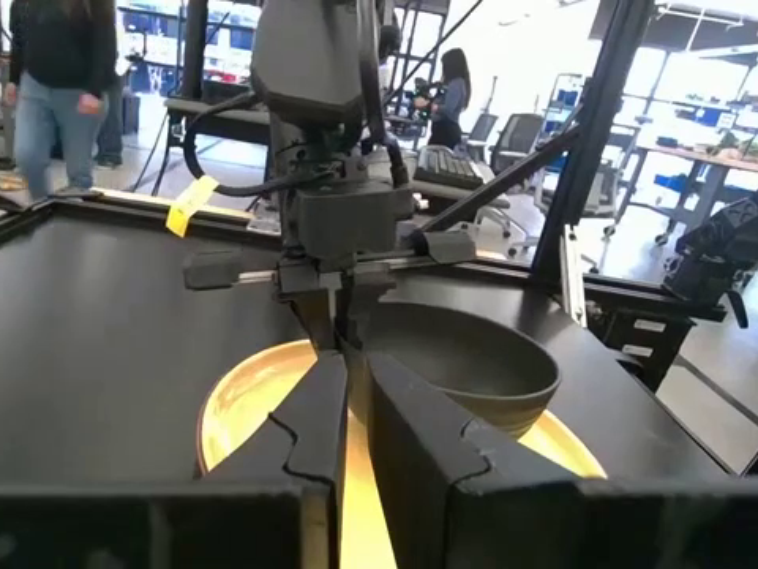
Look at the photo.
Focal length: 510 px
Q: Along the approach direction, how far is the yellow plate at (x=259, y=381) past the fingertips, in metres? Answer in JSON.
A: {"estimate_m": 0.245}
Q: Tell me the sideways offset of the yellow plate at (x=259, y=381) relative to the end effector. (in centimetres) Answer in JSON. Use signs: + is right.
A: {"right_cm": -4.9}
